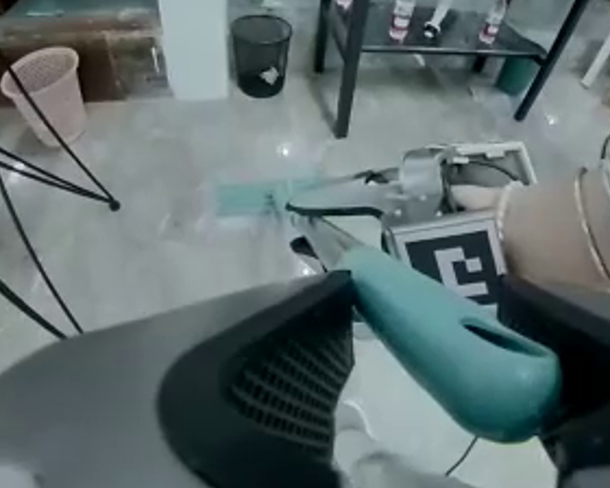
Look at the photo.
[request] Which is more close to camera, the spot at pixel (465, 273) or the spot at pixel (242, 144)? Answer in JSON.
[reply] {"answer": "spot at pixel (465, 273)"}
[request] Depth of the spot at pixel (295, 157) from the viewer? [m] Answer in JSON.
[reply] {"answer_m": 1.147}
[request] Estimate the depth separation of the spot at pixel (380, 421) relative to the spot at pixel (469, 194). [m] Answer in JSON.
[reply] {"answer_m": 0.577}
